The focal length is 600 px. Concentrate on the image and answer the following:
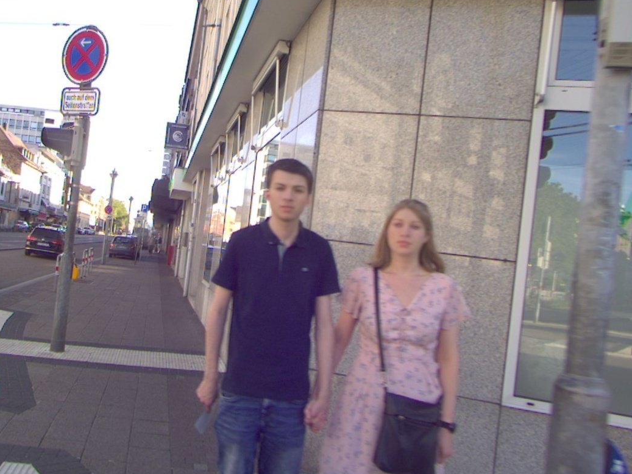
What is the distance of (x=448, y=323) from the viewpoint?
94.2 inches

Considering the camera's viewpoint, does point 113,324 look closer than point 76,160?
No

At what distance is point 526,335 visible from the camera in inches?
156

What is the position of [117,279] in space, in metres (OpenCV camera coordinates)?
(-7.08, 1.46, 20.71)

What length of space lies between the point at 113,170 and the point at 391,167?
25883mm

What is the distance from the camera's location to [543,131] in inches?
160

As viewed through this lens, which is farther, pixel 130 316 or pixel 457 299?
pixel 130 316

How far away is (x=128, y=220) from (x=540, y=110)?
44224mm

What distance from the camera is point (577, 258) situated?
398 cm

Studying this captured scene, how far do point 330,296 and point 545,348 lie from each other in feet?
6.92

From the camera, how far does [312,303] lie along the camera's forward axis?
2368 mm

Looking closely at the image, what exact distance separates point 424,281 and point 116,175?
90.5 ft

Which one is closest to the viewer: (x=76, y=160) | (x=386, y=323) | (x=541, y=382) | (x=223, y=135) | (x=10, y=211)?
(x=386, y=323)

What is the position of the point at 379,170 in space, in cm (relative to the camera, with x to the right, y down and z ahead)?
(40, -43, 415)

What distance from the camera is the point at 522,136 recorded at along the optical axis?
4065 mm

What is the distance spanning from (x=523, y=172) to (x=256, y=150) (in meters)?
3.42

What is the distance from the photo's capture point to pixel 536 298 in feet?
13.2

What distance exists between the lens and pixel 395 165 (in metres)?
4.16

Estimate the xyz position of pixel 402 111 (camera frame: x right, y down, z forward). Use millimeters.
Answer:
(554, -805, 4154)

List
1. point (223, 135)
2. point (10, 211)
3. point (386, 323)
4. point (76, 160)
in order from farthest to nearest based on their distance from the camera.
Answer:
point (10, 211) > point (223, 135) > point (76, 160) > point (386, 323)

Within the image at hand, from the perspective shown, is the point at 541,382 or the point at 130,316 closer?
the point at 541,382

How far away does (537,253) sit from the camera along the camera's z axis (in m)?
4.00

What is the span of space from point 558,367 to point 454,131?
1553 mm
